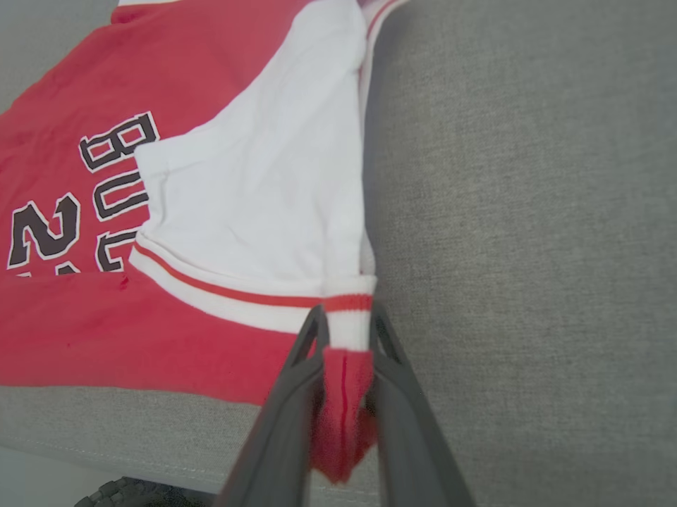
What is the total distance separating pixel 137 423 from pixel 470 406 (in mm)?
168

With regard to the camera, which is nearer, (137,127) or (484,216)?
(484,216)

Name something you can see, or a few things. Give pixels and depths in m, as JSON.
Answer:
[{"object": "garment", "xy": [101, 324], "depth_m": 0.170}]

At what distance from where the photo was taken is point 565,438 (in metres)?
0.10

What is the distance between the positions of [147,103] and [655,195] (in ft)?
0.75

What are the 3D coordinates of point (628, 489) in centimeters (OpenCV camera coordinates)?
(8.3, 6.7, 9.0)

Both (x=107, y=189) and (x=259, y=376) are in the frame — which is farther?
(x=107, y=189)

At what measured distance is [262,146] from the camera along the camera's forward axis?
0.454 ft

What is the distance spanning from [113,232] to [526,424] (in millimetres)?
207

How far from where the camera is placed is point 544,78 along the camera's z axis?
0.396ft

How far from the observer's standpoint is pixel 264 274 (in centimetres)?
13.0

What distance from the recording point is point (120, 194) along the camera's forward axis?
187 millimetres

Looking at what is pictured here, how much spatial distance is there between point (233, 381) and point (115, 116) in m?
0.17

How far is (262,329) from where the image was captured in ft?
0.43

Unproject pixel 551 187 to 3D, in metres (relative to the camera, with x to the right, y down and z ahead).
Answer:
(0.069, -0.021, 0.112)

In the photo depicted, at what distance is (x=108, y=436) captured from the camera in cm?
18.2

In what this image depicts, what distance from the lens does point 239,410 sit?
15.2cm
